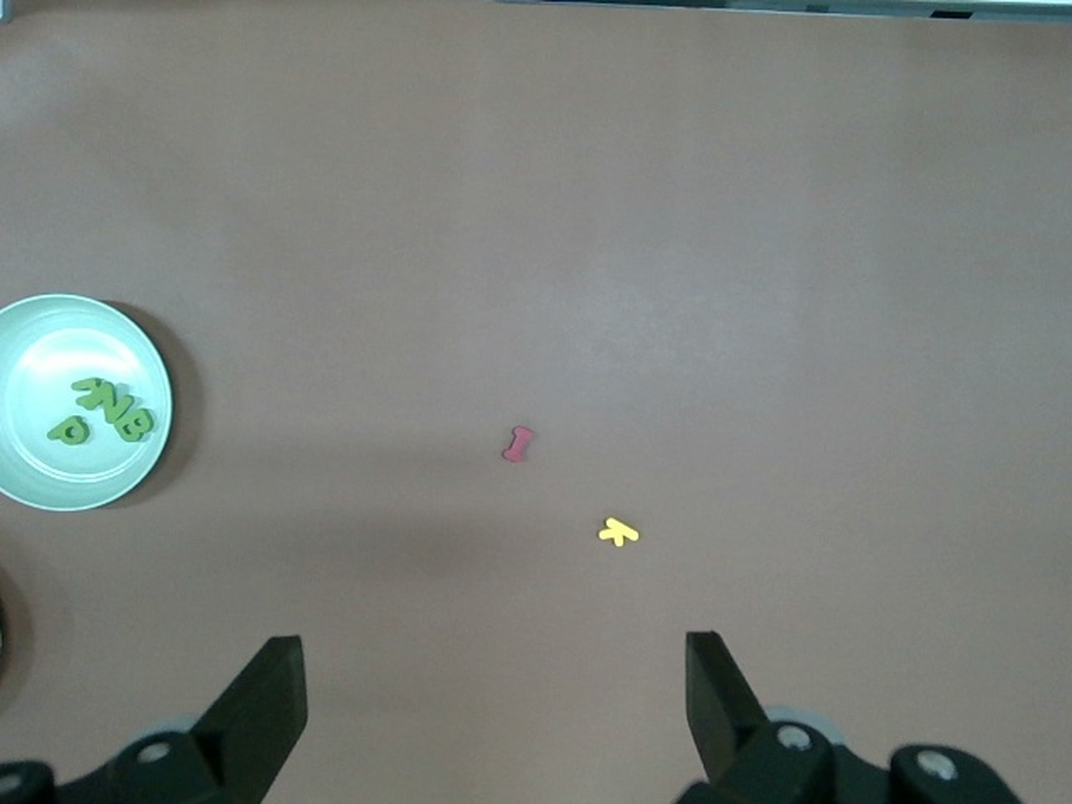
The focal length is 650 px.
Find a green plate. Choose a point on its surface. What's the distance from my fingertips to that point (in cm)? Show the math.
Where the fingertips would meet: pixel (497, 640), depth ≈ 16.4 cm
Green plate: pixel (61, 342), depth ≈ 59.5 cm
Forward = object depth − fingertip depth = 59.5 − 16.4 = 43.1 cm
Right of the fingertips ≈ -43.4 cm
Down from the fingertips ≈ -11.7 cm
Distance = √(forward² + right² + down²) = √(43.1² + (-43.4)² + (-11.7)²) = 62.3 cm
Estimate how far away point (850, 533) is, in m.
0.615
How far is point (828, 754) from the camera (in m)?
0.100
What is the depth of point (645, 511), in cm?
61.4
